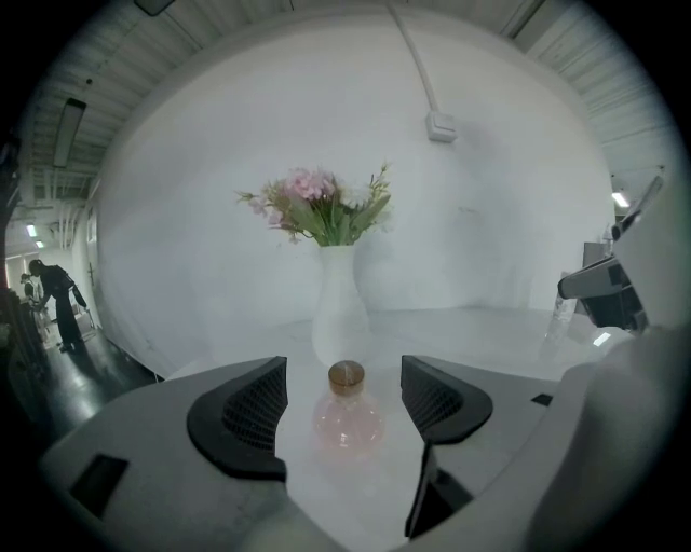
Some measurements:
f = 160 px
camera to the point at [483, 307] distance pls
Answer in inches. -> Roughly 18.6 inches.
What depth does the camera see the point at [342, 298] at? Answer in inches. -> Roughly 9.5 inches.
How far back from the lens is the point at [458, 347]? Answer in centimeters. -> Roughly 29.6 centimeters.
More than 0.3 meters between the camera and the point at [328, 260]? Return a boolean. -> False
